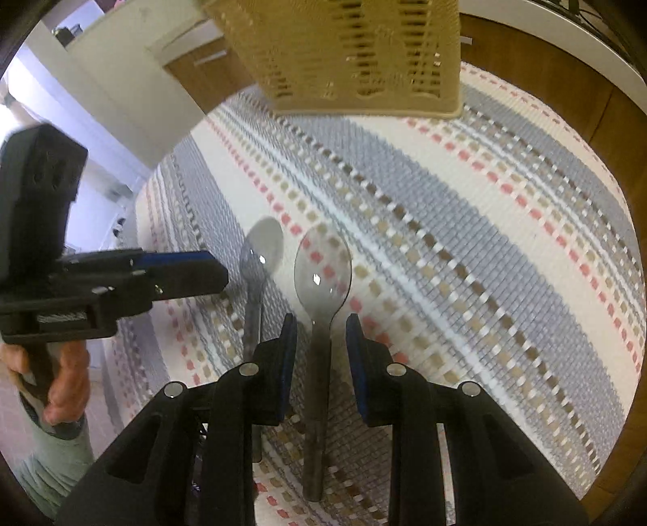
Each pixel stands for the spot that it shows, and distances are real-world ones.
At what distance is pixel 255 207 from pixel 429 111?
0.523ft

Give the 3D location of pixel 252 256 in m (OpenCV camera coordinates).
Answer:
(-0.049, -0.005, 0.170)

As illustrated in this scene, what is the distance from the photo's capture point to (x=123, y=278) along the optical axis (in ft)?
0.274

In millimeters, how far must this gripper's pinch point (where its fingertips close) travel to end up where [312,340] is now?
11

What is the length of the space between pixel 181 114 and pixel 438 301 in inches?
33.30

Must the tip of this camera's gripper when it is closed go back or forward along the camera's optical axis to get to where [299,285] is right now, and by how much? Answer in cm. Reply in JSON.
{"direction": "forward", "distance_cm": 2.2}

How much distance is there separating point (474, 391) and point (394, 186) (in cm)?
13.0

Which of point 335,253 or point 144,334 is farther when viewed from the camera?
point 144,334

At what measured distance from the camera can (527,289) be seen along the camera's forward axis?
0.105 metres

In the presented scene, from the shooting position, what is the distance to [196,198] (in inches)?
8.60

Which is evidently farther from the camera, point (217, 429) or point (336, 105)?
point (336, 105)

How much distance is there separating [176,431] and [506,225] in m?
0.182

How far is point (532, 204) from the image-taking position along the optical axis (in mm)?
117

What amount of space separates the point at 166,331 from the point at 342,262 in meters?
0.158

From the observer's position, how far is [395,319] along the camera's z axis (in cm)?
12.6

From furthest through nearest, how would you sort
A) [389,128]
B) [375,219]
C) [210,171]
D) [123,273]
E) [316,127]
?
[210,171], [316,127], [389,128], [375,219], [123,273]

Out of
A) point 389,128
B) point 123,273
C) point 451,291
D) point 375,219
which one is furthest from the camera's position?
point 389,128

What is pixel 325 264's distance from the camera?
5.91 inches

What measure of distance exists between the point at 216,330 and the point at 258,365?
0.315ft

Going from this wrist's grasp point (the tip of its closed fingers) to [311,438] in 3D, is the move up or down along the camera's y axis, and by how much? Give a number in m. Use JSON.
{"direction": "down", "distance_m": 0.063}

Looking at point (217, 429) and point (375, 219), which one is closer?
point (217, 429)

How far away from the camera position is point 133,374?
176 millimetres

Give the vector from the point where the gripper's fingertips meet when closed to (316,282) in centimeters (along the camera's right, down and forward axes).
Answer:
(-0.4, -2.5, 1.9)

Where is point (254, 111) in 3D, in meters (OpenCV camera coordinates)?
(-0.079, -0.177, 0.244)

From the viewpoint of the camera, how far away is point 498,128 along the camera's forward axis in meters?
0.141

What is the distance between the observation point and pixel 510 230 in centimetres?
11.8

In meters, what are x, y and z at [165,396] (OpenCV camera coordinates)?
(-0.049, 0.042, 0.059)
